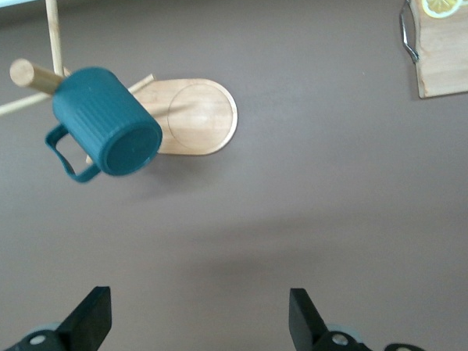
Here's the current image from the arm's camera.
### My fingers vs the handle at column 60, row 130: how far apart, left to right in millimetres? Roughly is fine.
Left: 170 mm.

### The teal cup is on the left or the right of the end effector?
Left.

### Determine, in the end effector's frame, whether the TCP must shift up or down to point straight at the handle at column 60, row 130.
Up.

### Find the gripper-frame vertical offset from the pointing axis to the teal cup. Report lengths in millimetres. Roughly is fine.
Up: 117 mm.

